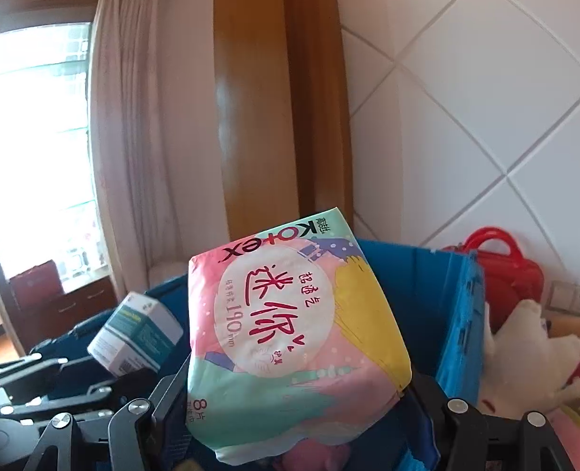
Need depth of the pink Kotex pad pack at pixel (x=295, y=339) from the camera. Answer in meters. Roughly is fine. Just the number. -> 0.08
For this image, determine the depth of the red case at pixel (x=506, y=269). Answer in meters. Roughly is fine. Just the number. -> 0.53
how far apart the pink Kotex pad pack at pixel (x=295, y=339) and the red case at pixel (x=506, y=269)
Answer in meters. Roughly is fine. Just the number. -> 0.66
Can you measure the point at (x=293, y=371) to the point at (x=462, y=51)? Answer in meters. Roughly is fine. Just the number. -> 0.85
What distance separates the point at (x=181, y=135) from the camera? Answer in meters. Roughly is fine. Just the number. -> 1.29
